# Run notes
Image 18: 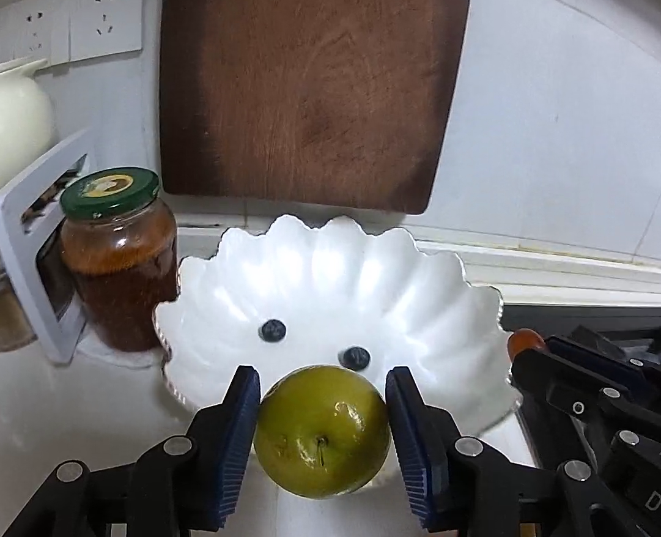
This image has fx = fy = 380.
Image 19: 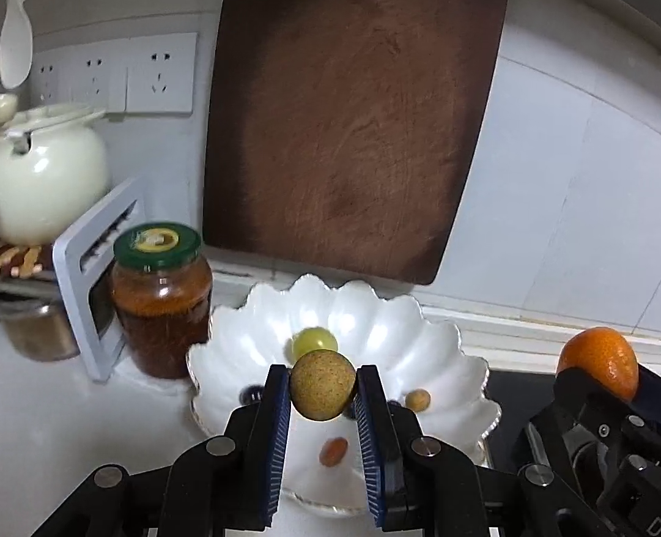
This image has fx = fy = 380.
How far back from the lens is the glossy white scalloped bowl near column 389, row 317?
about 43.6 cm
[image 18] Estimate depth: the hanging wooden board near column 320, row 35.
about 27.4 cm
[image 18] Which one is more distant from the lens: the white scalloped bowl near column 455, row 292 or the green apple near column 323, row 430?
the white scalloped bowl
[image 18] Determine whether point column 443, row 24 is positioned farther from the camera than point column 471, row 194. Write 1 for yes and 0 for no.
0
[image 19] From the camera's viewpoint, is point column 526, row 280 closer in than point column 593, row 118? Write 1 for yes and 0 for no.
0
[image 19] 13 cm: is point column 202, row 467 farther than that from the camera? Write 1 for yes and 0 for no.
0
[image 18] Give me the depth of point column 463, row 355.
about 31.2 cm
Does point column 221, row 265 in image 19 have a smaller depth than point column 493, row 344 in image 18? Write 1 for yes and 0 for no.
0
